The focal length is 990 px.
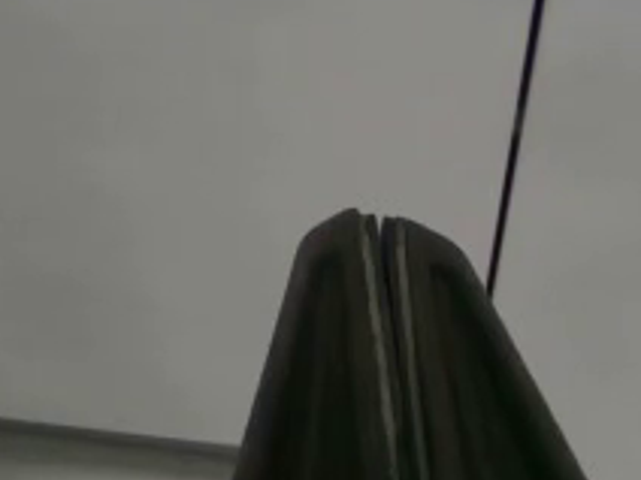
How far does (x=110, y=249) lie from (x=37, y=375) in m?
0.164

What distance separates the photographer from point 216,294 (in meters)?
0.607

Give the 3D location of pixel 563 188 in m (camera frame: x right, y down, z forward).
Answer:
(0.126, -0.026, 0.515)

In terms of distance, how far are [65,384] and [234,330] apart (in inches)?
5.92

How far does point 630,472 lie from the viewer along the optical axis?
73.2cm

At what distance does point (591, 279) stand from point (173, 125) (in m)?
0.251

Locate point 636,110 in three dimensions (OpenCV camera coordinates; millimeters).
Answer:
(149, -60, 471)

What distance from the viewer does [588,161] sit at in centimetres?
49.9

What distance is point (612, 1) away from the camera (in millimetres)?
427

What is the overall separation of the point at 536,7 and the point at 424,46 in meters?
0.051

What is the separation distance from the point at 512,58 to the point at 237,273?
216 mm

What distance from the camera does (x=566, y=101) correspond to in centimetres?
47.1

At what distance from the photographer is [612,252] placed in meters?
0.549

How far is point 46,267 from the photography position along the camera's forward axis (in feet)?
1.960

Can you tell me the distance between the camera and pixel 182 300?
61.5 cm

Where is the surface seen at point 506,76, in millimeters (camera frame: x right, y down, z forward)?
(86, -74, 463)

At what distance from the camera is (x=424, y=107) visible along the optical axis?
18.95 inches
